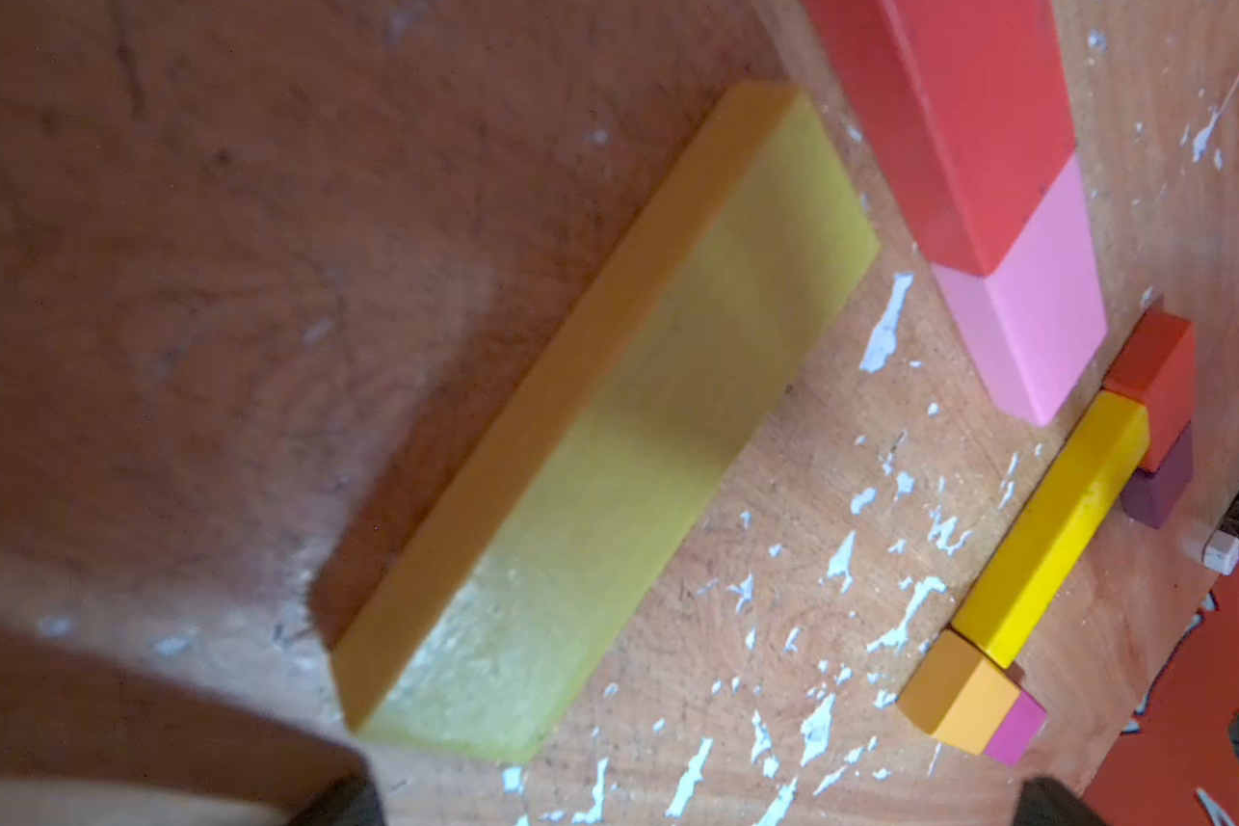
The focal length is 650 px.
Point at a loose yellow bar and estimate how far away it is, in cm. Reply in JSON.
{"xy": [610, 424], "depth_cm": 8.1}
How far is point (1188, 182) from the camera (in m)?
0.20
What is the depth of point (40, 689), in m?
0.07
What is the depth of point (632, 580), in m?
0.09
